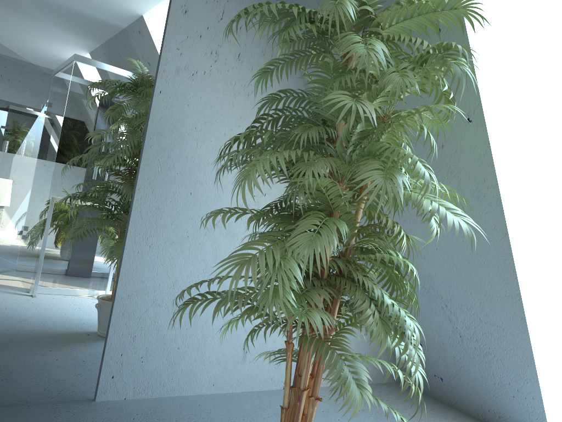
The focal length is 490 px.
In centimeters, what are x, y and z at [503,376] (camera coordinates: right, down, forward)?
(125, 93, 274)

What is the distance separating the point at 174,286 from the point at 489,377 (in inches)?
74.2

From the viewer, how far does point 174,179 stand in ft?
8.15

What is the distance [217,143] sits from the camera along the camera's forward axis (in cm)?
260

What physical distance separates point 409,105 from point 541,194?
782 mm

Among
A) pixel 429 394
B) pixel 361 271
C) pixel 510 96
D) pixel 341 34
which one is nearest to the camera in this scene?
pixel 341 34

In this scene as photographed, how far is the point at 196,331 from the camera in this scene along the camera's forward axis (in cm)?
263

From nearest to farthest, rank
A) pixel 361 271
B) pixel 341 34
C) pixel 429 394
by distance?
pixel 341 34 → pixel 361 271 → pixel 429 394

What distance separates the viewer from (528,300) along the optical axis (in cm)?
240

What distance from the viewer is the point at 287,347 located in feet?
5.59

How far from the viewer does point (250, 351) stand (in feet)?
9.34

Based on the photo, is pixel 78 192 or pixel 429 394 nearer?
pixel 78 192

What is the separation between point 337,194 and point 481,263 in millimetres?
1269

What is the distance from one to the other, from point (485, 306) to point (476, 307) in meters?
0.06

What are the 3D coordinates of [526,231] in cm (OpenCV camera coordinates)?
(118, 10, 233)

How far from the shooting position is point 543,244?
7.99 ft

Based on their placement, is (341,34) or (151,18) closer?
(341,34)

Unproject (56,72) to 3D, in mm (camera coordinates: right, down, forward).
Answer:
(-990, -608, 2144)

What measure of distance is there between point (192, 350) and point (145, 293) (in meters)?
0.43

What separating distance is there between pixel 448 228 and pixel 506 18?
49.4 inches

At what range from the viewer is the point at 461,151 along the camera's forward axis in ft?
7.32

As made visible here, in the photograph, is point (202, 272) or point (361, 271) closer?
point (361, 271)

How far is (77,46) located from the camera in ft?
7.16
